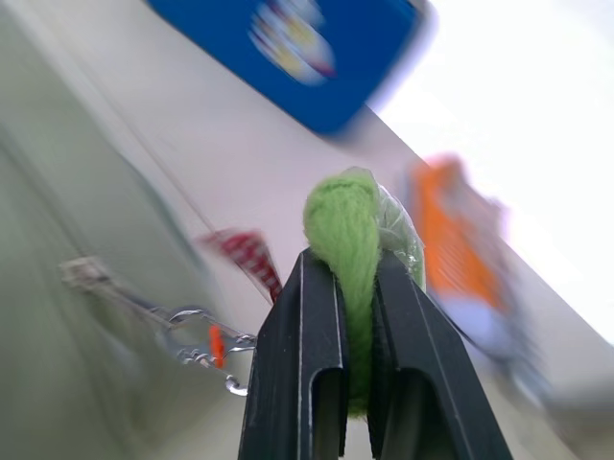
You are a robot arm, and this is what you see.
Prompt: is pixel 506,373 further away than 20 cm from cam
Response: yes

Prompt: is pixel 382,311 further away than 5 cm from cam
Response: yes

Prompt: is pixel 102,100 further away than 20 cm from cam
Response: yes

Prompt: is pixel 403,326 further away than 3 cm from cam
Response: yes

